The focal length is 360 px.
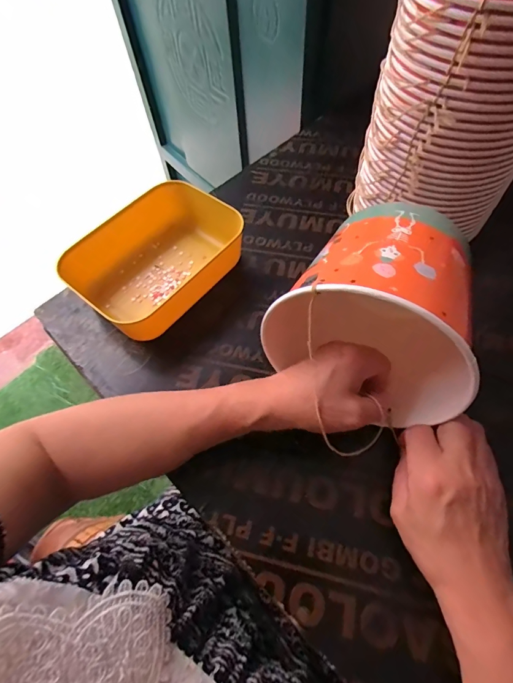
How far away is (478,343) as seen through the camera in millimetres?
370

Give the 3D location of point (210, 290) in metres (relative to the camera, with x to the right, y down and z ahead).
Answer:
(-0.055, -0.061, 0.425)

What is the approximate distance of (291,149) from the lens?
0.566 meters

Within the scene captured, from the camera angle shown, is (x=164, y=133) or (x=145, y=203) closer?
(x=145, y=203)

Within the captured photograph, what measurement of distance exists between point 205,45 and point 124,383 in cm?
72.5

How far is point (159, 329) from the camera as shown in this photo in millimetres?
386

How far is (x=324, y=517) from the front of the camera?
305 mm

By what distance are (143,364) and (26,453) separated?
0.138 metres

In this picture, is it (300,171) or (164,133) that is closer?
(300,171)

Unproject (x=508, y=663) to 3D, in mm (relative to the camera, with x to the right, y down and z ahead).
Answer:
(149, 191, 211)

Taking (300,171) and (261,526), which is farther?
(300,171)

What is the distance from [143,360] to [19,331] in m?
1.375

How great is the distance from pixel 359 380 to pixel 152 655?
233 mm

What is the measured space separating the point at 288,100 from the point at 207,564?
753mm

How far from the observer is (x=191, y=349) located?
393 mm

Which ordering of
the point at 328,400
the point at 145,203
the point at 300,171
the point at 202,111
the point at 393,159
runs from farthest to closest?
the point at 202,111, the point at 300,171, the point at 145,203, the point at 393,159, the point at 328,400

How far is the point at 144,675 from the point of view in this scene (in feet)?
0.693

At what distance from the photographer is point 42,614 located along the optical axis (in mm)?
198

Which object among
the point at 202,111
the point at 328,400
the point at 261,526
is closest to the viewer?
the point at 328,400

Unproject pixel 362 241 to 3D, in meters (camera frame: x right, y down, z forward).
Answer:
(0.081, -0.076, 0.270)

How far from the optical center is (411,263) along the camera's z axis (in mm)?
246

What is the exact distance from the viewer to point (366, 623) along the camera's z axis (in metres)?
0.267

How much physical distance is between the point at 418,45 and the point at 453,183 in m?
0.139
